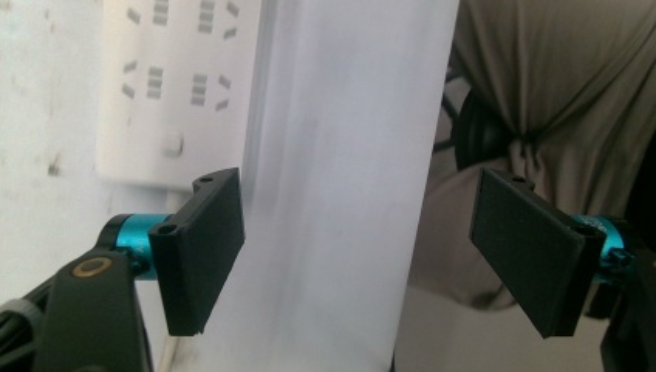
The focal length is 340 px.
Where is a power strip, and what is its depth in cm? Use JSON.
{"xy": [178, 44], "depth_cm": 19.3}
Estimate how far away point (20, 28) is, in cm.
20.8
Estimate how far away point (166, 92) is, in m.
0.196
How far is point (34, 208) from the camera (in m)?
0.224
